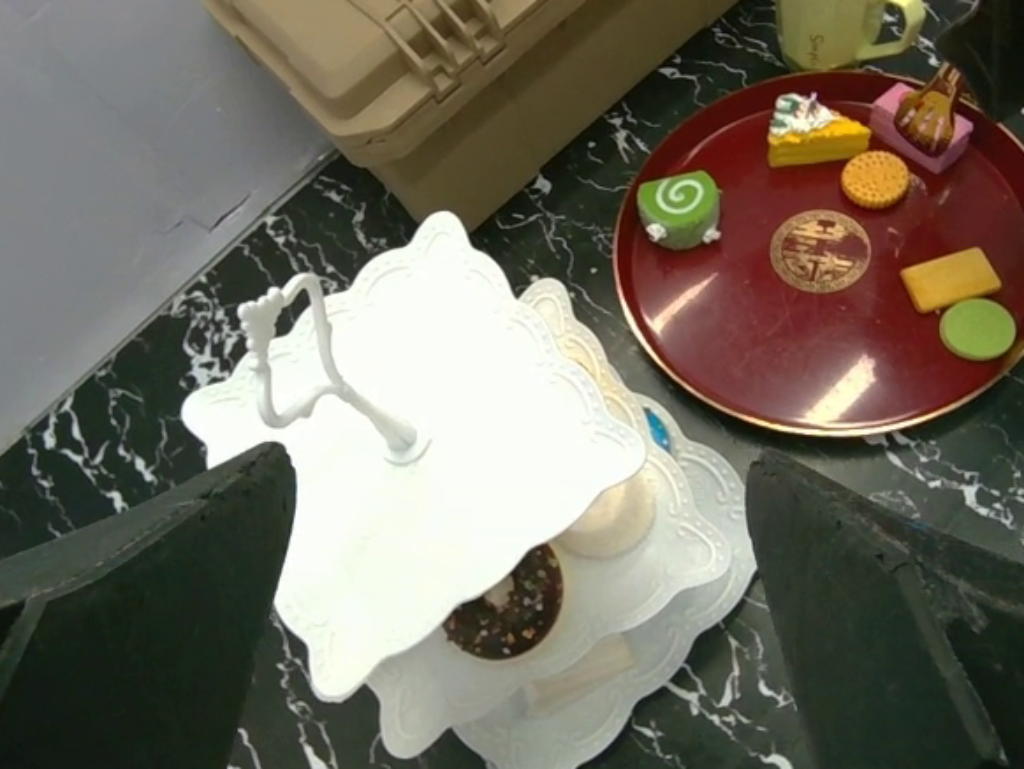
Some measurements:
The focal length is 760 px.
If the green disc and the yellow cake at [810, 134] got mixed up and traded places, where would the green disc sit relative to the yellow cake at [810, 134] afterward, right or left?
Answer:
Left.
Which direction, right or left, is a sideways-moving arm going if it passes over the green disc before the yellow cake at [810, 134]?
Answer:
Left.
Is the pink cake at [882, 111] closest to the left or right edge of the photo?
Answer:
Right.
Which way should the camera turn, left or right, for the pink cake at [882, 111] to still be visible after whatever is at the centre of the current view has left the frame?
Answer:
Right.
